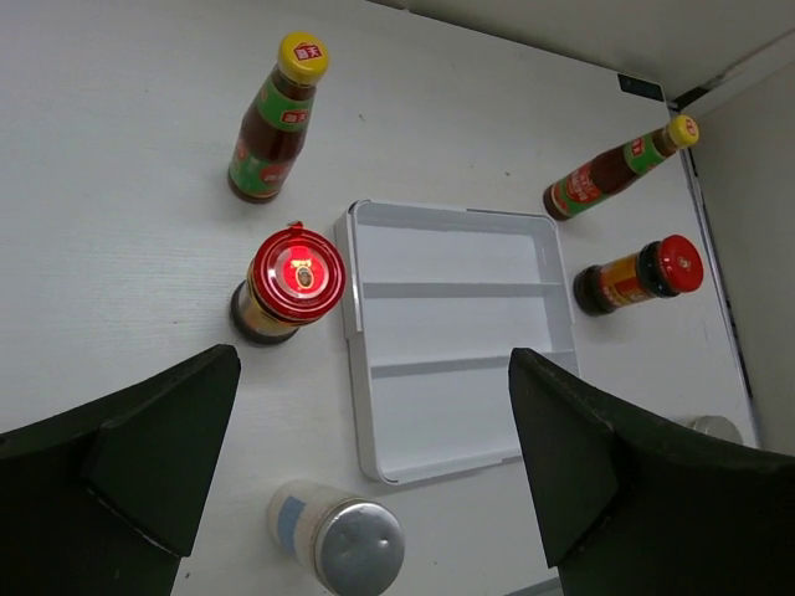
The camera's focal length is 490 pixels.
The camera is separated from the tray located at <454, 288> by 53.3 cm.
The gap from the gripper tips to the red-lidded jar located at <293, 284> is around 19.4 cm.
